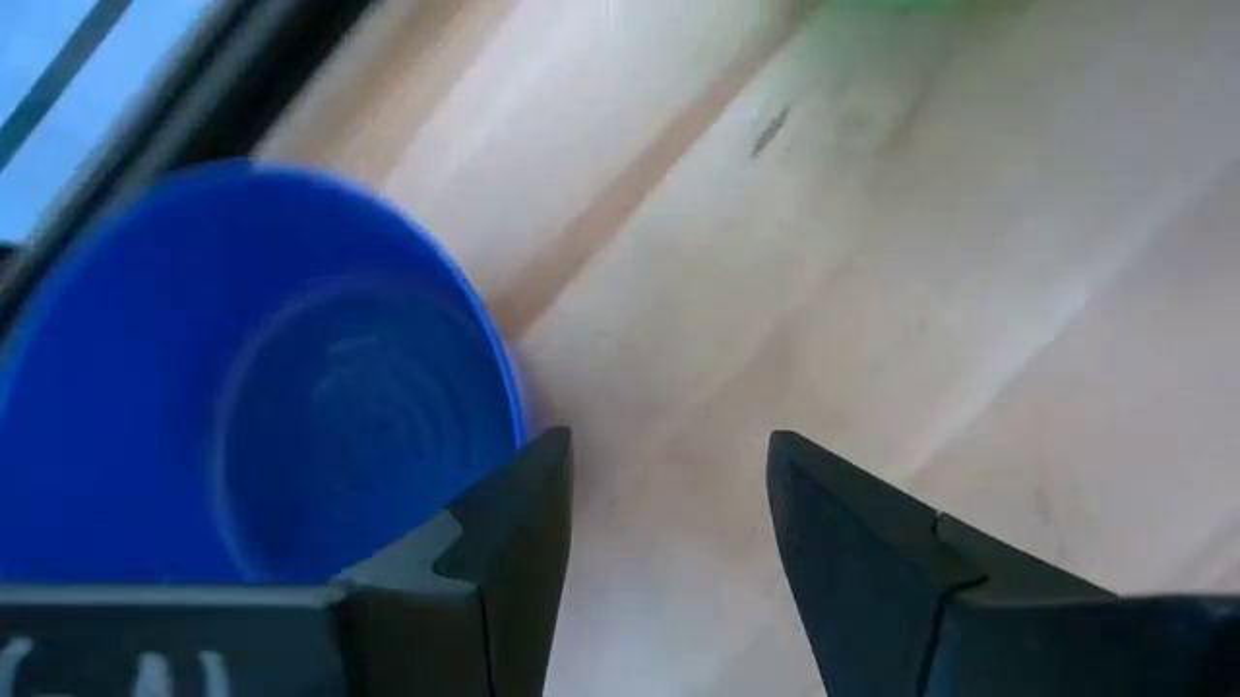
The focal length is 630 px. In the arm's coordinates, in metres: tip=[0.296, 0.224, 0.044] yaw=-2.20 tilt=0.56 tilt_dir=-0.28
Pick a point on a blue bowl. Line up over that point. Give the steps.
Blue bowl: at (260, 399)
Spot straight below the gripper: (701, 463)
Offset right in the picture ≈ -0.118 m
Offset up in the picture ≈ 0.017 m
Picture right, in the arm's axes = (cos(yaw), sin(yaw)) = (cos(-2.20), sin(-2.20)) = (-0.589, -0.808)
Picture up, in the arm's axes = (-sin(yaw), cos(yaw)) = (0.808, -0.589)
Move = offset right × picture right + offset up × picture up = -0.118 × (-0.589, -0.808) + 0.017 × (0.808, -0.589) = (0.083, 0.085) m
New position = tip + move = (0.296, 0.224) + (0.083, 0.085) = (0.379, 0.309) m
Distance to move = √(0.083² + 0.085²) = 0.119 m
Lined up already (within 0.02 m)? 0.119 ≥ 0.02, so no
